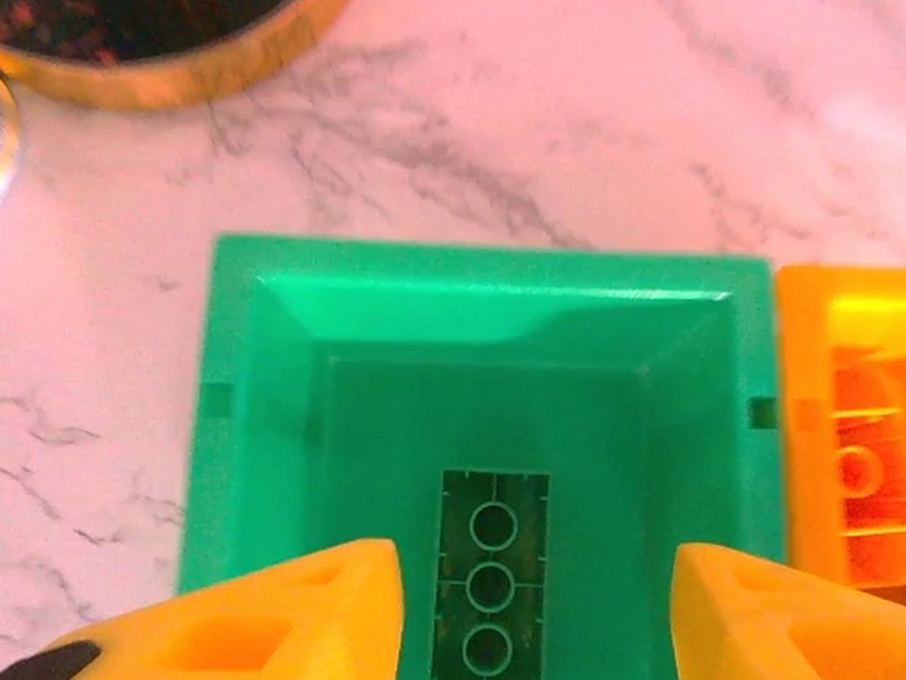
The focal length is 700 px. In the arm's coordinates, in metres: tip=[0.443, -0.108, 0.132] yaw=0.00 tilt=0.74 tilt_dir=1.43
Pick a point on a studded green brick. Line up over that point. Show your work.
Studded green brick: at (490, 588)
Where the gripper would land: (494, 547)
Error right in the image ≈ -0.001 m
Error up in the image ≈ -0.010 m
Image right, in the arm's axes = (cos(yaw), sin(yaw)) = (cos(0.00), sin(0.00)) = (1.000, 0.000)
Image up, in the arm's axes = (-sin(yaw), cos(yaw)) = (0.000, 1.000)
Move = error right × image right + error up × image up = -0.001 × (1.000, 0.000) + (-0.010) × (0.000, 1.000) = (-0.001, -0.010) m
Goal = tip + move = (0.443, -0.108) + (-0.001, -0.010) = (0.442, -0.118) m
Distance to move = √((-0.001)² + (-0.010)²) = 0.010 m
Lined up to begin with (within 0.02 m)? 0.010 < 0.02, so yes
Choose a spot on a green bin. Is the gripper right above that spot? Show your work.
Green bin: at (479, 259)
Where the gripper would land: (494, 547)
Error right in the image ≈ -0.008 m
Error up in the image ≈ 0.062 m
Image right, in the arm's axes = (cos(yaw), sin(yaw)) = (cos(0.00), sin(0.00)) = (1.000, 0.000)
Image up, in the arm's axes = (-sin(yaw), cos(yaw)) = (0.000, 1.000)
Move = error right × image right + error up × image up = -0.008 × (1.000, 0.000) + 0.062 × (0.000, 1.000) = (-0.008, 0.062) m
Goal = tip + move = (0.443, -0.108) + (-0.008, 0.062) = (0.435, -0.046) m
Distance to move = √((-0.008)² + 0.062²) = 0.063 m
Lined up (within 0.02 m)? 0.063 ≥ 0.02, so no
